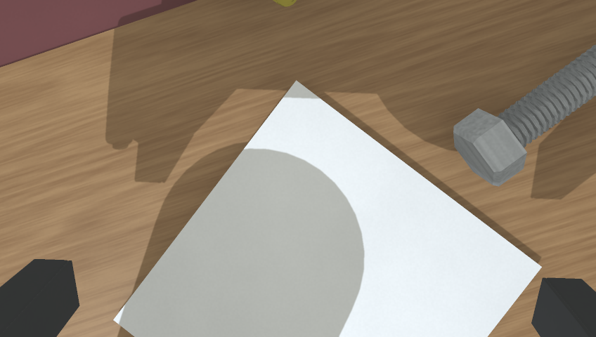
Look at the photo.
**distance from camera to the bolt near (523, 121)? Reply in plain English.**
12.9 cm.

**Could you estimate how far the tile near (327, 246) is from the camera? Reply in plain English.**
The depth is 14.1 cm.

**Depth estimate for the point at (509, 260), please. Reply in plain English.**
That's 13.9 cm.

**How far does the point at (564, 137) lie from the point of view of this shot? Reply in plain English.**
Its depth is about 14.2 cm.

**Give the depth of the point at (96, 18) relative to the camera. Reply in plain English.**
I'd say 14.8 cm.

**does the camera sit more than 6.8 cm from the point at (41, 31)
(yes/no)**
Yes

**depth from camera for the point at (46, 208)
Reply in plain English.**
About 14.7 cm.

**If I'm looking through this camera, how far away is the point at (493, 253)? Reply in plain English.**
Looks like 13.9 cm.

